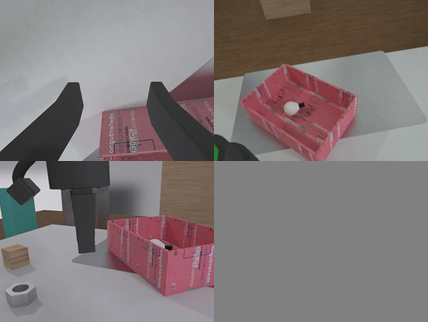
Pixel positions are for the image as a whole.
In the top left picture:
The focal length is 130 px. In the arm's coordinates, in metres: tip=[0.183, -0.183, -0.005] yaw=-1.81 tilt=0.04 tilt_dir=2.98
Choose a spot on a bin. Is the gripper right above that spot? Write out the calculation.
Bin: pixel (143, 139)
Going straight down, the gripper lands at: (114, 45)
Error right in the image ≈ 0.038 m
Error up in the image ≈ -0.107 m
Image right, in the arm's axes = (cos(yaw), sin(yaw)) = (cos(-1.81), sin(-1.81)) = (-0.237, -0.972)
Image up, in the arm's axes = (-sin(yaw), cos(yaw)) = (0.972, -0.237)
Move = error right × image right + error up × image up = 0.038 × (-0.237, -0.972) + (-0.107) × (0.972, -0.237) = (-0.113, -0.012) m
Goal = tip + move = (0.183, -0.183) + (-0.113, -0.012) = (0.070, -0.195) m
Distance to move = √((-0.113)² + (-0.012)²) = 0.114 m
Lined up (within 0.02 m)? 0.114 ≥ 0.02, so no
